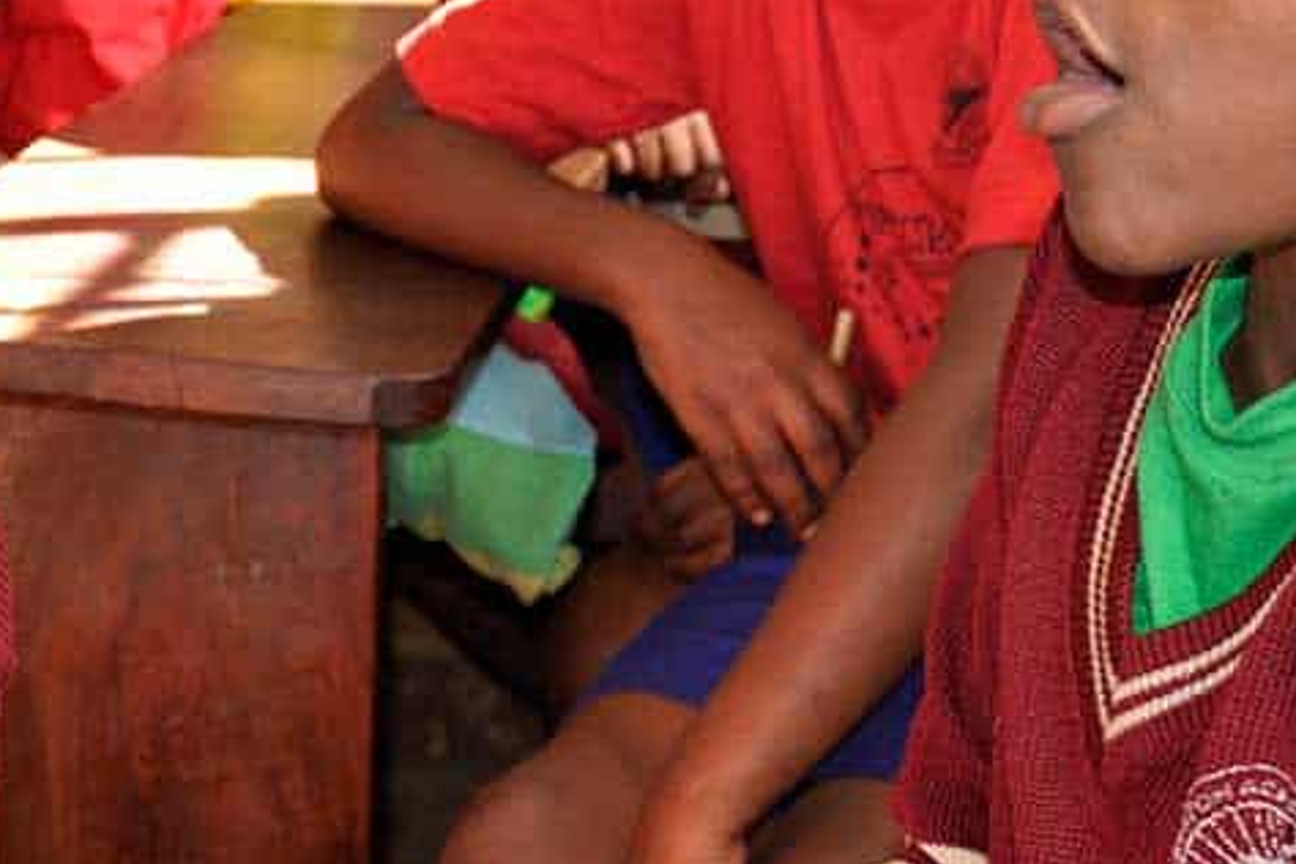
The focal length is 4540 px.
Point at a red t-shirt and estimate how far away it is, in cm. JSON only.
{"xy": [794, 64], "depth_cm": 275.1}
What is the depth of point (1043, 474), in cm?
223.7
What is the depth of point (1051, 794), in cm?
217.8
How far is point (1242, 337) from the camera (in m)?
2.280
